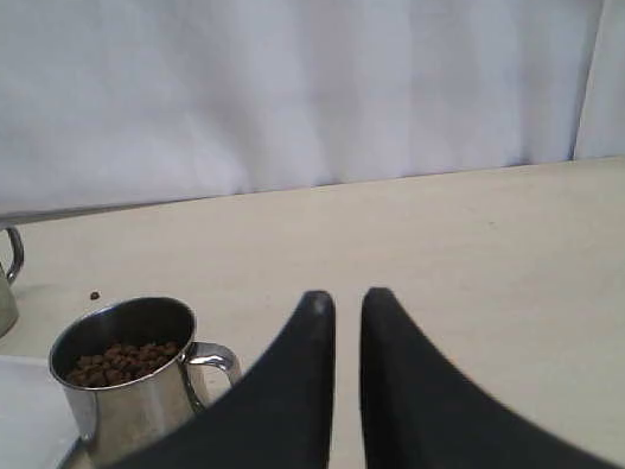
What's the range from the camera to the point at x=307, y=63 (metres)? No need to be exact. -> 0.66
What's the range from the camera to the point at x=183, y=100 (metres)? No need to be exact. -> 0.67
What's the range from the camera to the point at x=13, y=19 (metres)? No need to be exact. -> 0.61
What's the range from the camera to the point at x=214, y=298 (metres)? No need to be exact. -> 0.54
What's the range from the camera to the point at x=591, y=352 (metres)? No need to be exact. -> 0.43
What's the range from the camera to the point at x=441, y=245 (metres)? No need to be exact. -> 0.59
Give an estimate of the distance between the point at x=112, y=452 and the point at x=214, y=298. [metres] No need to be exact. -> 0.20
